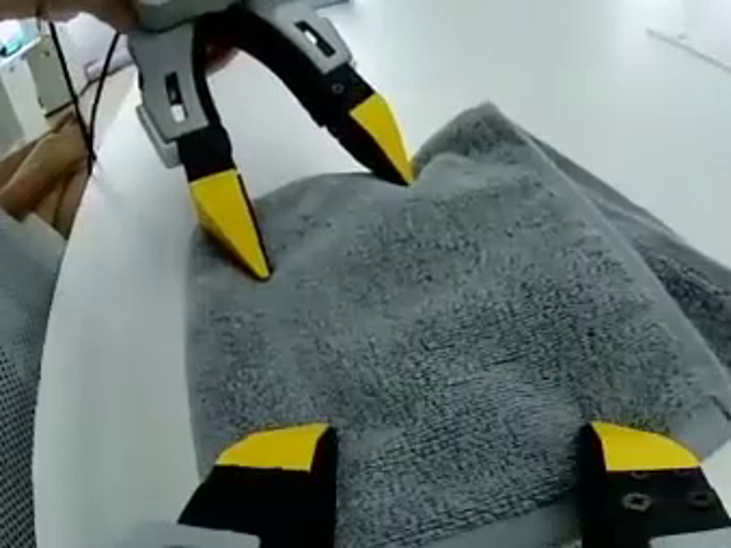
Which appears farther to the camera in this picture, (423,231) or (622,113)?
(622,113)

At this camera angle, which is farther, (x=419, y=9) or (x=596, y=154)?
(x=419, y=9)

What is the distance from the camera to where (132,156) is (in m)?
0.352

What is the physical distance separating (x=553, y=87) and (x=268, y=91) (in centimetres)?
24.2

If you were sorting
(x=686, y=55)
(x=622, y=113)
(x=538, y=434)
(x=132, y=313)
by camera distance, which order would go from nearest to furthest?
(x=538, y=434) → (x=132, y=313) → (x=622, y=113) → (x=686, y=55)

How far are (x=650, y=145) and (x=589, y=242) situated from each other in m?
0.136

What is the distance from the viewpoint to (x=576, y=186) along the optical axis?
0.166 meters

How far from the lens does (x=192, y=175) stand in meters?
0.175

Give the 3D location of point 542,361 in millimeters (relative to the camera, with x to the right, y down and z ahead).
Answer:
(51, 27, 125)

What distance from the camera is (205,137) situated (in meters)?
0.179

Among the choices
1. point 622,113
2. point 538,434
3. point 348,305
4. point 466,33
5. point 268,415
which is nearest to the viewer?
point 538,434

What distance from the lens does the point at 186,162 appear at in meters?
0.176

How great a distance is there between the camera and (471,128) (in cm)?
20.3

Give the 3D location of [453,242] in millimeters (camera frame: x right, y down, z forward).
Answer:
(33, -12, 166)

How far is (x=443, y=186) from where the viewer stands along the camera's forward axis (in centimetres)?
18.9

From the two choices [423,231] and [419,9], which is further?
[419,9]

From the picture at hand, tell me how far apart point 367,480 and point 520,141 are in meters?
0.150

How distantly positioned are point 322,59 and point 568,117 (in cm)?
16.1

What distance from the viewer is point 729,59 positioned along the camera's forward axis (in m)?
0.295

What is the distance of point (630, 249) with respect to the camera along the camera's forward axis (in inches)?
5.40

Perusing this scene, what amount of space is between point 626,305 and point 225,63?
233 millimetres

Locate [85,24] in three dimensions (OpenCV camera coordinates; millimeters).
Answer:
(-2656, -2075, 3081)

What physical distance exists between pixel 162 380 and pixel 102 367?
0.044 meters
